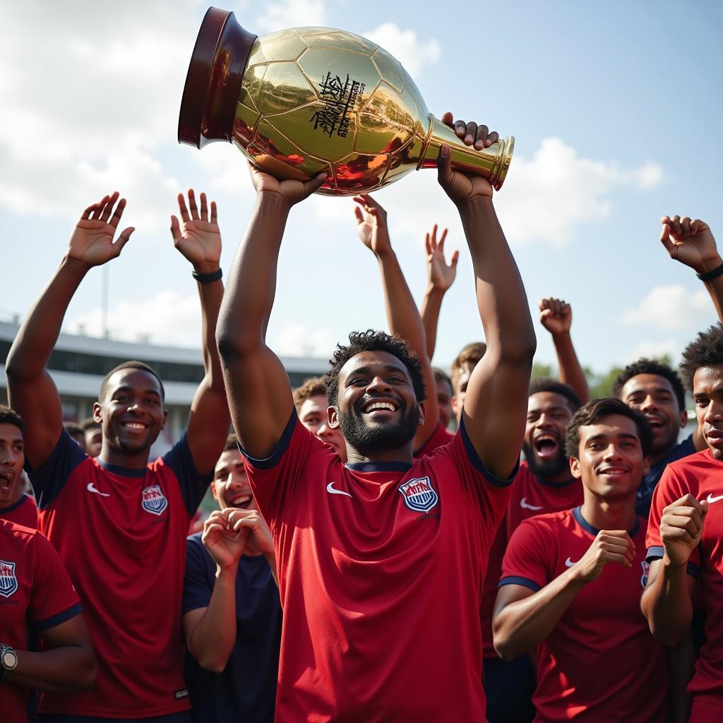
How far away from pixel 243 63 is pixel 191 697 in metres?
3.18

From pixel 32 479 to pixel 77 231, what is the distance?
134 centimetres

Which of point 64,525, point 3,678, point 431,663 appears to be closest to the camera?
point 431,663

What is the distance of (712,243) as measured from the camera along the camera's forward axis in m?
3.96

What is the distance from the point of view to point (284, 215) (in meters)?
2.87

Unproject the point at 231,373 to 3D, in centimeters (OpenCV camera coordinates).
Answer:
(-46, 4, 270)

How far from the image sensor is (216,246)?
4.33 meters

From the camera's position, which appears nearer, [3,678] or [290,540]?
[290,540]

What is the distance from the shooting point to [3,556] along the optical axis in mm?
3564

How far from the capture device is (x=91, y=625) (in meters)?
3.81

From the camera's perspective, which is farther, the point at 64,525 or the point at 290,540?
the point at 64,525

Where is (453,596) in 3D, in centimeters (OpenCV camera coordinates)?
(31, 80, 260)

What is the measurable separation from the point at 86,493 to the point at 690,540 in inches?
115

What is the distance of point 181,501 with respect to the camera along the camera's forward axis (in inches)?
170

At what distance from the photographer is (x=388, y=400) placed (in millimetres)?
3072

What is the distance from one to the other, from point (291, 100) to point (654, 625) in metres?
2.58

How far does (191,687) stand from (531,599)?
6.31ft

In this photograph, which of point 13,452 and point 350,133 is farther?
point 13,452

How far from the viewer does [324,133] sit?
272 centimetres

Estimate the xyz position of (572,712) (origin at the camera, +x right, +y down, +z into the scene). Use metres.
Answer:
(0.96, 1.60, 3.48)

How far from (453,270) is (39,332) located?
3.05m

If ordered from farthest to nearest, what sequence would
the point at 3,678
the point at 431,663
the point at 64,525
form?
the point at 64,525
the point at 3,678
the point at 431,663

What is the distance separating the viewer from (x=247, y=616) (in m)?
3.98
